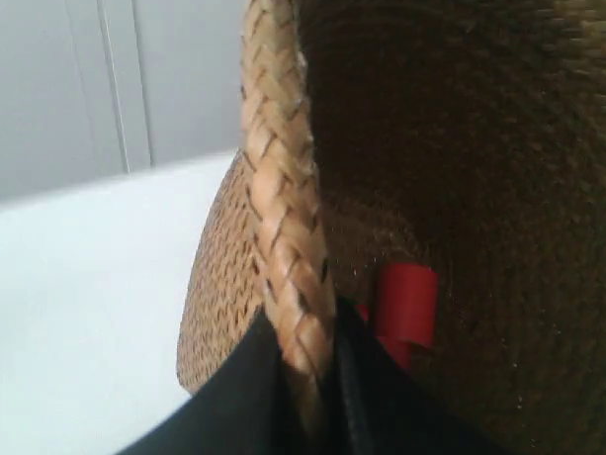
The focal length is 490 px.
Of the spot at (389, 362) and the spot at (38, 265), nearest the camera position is the spot at (389, 362).
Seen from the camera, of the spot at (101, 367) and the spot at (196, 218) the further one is the spot at (196, 218).
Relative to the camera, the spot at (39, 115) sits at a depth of 691 mm.
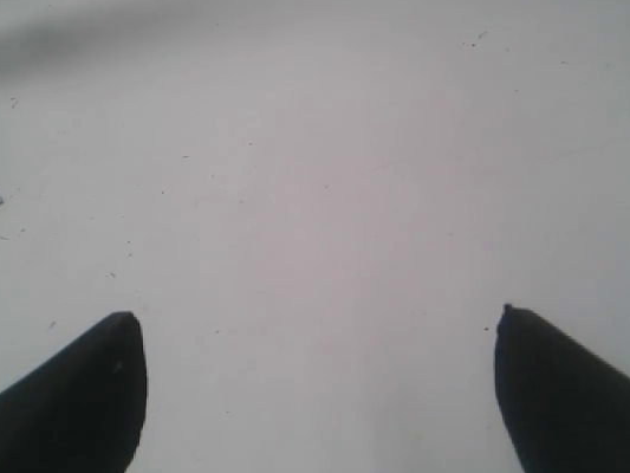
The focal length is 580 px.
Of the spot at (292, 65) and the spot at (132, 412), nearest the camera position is the spot at (132, 412).
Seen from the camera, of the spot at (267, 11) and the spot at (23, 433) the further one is the spot at (267, 11).
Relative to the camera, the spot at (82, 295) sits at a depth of 303 mm.
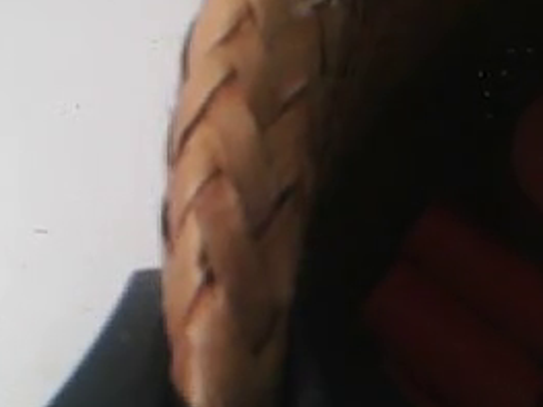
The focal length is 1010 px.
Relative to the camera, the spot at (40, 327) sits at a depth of 343 mm.
